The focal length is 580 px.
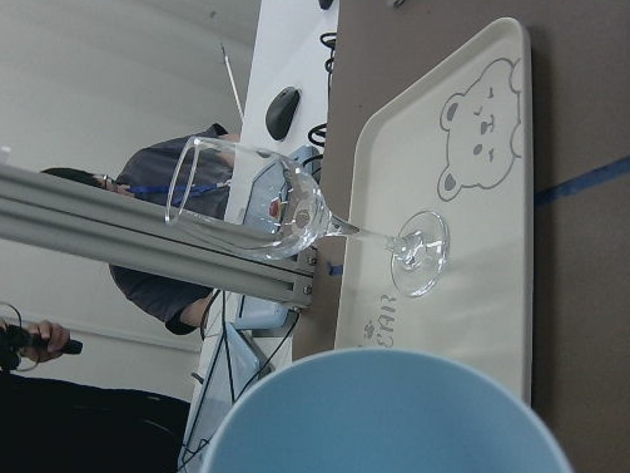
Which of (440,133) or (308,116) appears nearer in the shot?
(440,133)

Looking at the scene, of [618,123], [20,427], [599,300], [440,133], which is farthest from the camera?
[20,427]

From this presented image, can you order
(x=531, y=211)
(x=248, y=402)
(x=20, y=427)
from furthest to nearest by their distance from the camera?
(x=20, y=427)
(x=531, y=211)
(x=248, y=402)

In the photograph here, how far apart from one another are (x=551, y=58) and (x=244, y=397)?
33.0 centimetres

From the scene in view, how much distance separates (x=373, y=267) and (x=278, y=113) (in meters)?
0.666

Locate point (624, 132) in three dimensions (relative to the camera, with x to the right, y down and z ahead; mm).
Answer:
(173, -58, 323)

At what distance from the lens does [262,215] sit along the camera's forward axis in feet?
1.275

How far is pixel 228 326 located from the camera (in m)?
1.051

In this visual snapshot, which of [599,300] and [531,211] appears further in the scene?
[531,211]

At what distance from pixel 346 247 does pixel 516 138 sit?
205 mm

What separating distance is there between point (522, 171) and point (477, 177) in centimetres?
5.7

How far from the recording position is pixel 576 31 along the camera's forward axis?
37.6 centimetres

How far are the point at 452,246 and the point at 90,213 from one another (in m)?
0.315

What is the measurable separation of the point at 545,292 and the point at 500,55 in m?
0.193

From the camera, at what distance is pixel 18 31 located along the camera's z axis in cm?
243.1

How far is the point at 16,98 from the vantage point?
238.3cm

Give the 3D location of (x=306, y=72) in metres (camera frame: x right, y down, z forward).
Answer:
(-0.016, -0.308, 1.109)

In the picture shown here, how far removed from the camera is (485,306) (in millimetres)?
380

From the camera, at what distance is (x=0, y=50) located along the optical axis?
2392 mm

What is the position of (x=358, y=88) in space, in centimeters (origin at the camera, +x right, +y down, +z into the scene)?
(4.9, -16.4, 65.1)

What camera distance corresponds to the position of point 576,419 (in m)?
0.300

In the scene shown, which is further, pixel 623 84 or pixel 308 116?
pixel 308 116

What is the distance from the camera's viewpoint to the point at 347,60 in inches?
27.55
